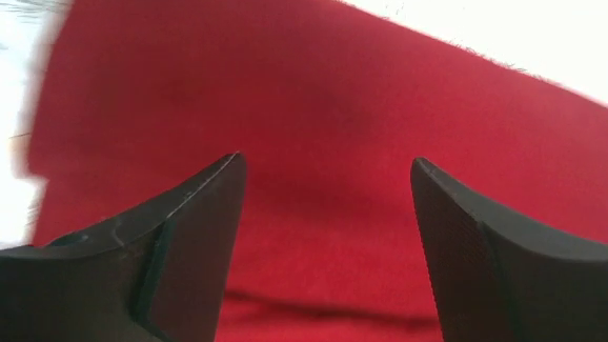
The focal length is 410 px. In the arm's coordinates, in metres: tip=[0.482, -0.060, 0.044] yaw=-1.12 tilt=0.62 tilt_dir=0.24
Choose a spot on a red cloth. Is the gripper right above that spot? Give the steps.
Red cloth: pixel (193, 56)
Going straight down, the gripper lands at: (315, 140)
Gap right in the picture ~ -0.048 m
Gap up in the picture ~ 0.037 m
Picture right, in the arm's axes = (cos(yaw), sin(yaw)) = (cos(-1.12), sin(-1.12)) = (0.436, -0.900)
Picture up, in the arm's axes = (-sin(yaw), cos(yaw)) = (0.900, 0.436)
Move = gap right * picture right + gap up * picture up = -0.048 * (0.436, -0.900) + 0.037 * (0.900, 0.436) = (0.012, 0.059) m
New position = tip + move = (0.482, -0.060) + (0.012, 0.059) = (0.494, -0.001) m
Distance to move = sqrt(0.012**2 + 0.059**2) = 0.060 m
Lined up (within 0.02 m)? 0.060 >= 0.02, so no
